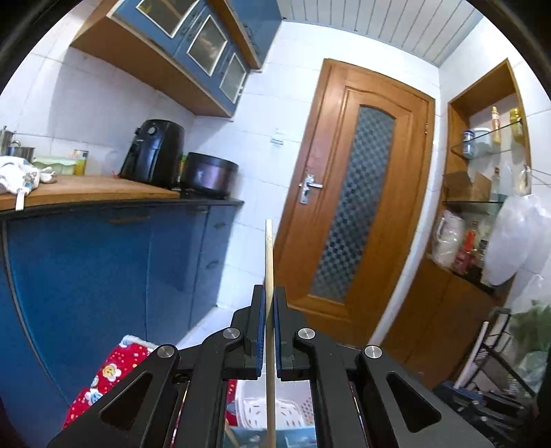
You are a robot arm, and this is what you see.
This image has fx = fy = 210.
<question>Let me know the depth of the point at 372,254. (in centimetres)</question>
<answer>122.2 cm</answer>
<question>I need to know which of the point at 298,403 and the point at 197,220 is farther from the camera.</question>
<answer>the point at 197,220</answer>
<question>Estimate depth: the point at 303,185. (in centimetres)</question>
<answer>122.4 cm</answer>
<question>If I'm looking through this camera, how far away is the point at 402,267? (in centimetres)</question>
<answer>119.2 cm</answer>
<question>what is distance of the point at 117,276 to the camera
(in centimetres)</question>
<answer>47.6 cm</answer>
<question>The point at 239,104: less than 56 cm from camera?</question>
<answer>no</answer>
<question>What is the direct line distance between the point at 298,403 and the point at 402,267? (in centimetres)</question>
<answer>122.4 cm</answer>
